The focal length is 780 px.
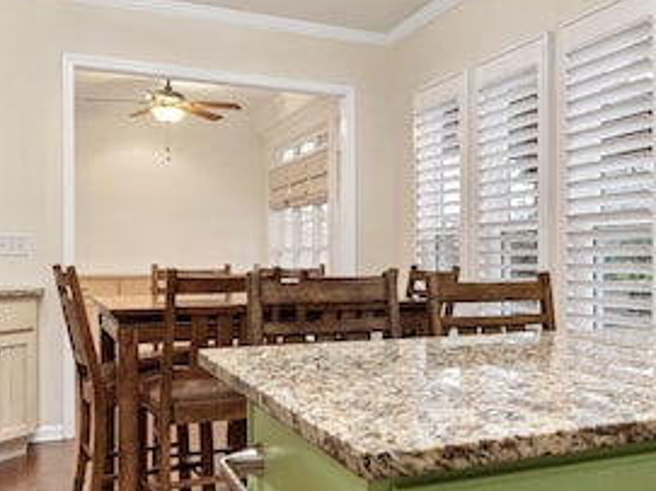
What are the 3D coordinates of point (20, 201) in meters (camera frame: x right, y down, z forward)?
(-1.70, -0.25, 4.77)

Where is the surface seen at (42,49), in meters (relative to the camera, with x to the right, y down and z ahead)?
(-1.61, -1.14, 4.83)

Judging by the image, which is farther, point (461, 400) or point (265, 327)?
point (265, 327)

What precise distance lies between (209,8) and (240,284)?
2.82 meters

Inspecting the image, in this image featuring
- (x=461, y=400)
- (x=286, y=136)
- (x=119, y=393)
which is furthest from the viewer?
(x=286, y=136)

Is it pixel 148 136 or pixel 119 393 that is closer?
pixel 119 393

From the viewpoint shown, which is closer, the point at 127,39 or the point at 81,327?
the point at 81,327

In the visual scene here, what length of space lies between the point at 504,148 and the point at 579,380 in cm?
294

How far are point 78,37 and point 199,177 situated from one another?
12.5 ft

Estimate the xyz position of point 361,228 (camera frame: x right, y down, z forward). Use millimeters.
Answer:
(253, -118, 5342)

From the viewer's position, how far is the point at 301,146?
7.54 meters

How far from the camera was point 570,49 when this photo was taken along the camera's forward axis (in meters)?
3.37

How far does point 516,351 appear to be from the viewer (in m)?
1.48

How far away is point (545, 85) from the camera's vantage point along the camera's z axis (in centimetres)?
355

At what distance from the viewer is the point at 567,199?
11.1 ft

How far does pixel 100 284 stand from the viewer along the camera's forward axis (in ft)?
25.7

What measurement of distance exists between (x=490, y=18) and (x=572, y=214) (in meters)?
1.34

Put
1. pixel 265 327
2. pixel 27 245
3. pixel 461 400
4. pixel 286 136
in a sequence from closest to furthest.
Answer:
pixel 461 400 < pixel 265 327 < pixel 27 245 < pixel 286 136

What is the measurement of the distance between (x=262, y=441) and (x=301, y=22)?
438cm

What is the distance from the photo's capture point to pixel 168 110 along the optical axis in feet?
19.2

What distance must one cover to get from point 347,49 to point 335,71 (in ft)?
0.60

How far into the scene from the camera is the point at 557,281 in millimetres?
3449

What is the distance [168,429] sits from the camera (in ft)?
9.35
